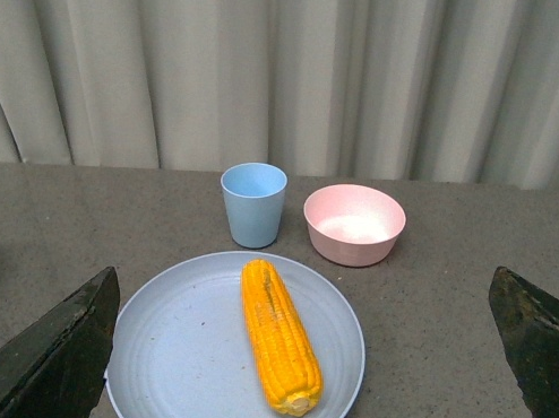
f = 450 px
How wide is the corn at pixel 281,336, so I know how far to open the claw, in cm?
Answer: 4.8
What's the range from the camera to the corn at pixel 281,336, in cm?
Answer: 37.3
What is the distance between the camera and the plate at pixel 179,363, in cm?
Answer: 40.6
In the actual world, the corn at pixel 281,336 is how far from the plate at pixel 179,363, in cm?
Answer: 10.3
